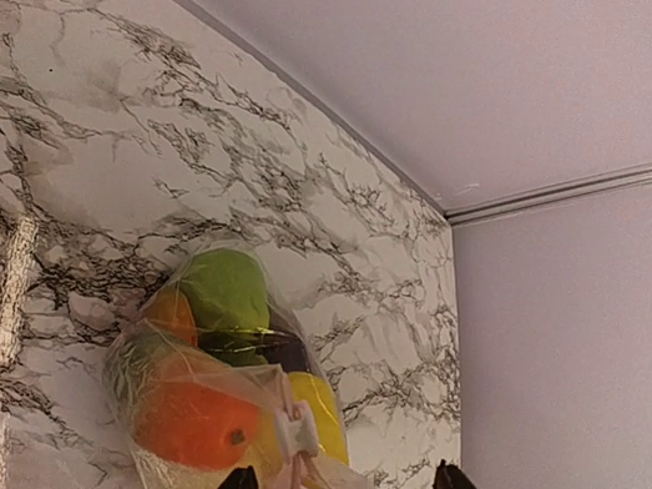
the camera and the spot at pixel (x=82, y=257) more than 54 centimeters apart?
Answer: nope
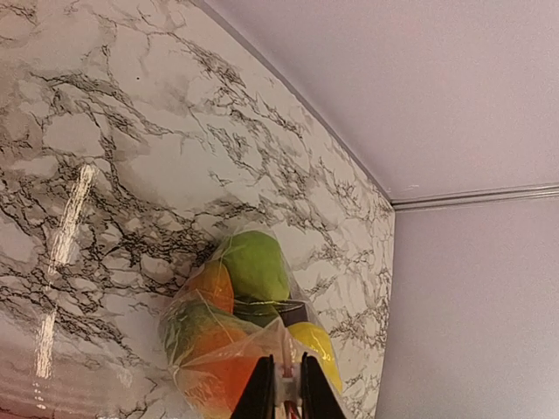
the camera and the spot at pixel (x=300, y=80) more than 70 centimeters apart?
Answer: nope
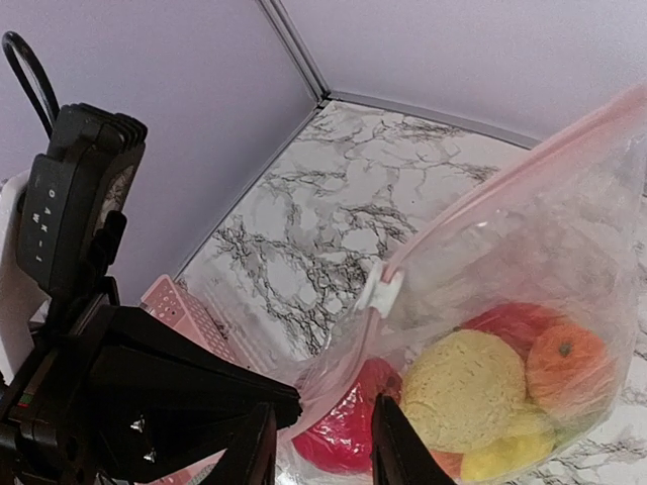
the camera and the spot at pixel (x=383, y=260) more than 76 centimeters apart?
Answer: nope
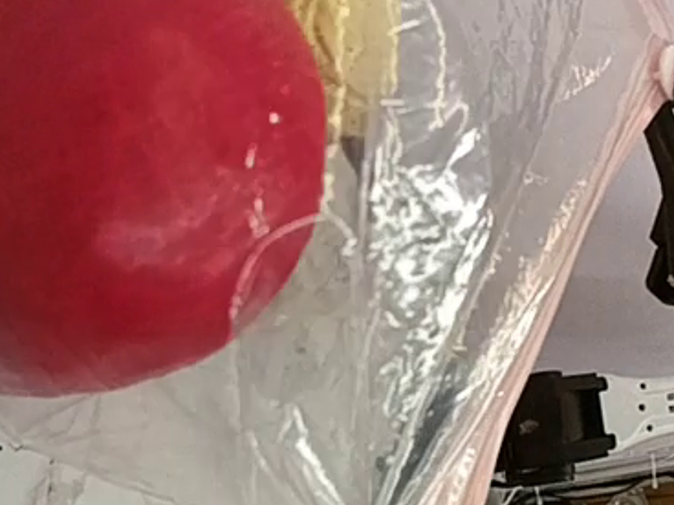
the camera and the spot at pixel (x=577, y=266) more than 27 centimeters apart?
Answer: yep
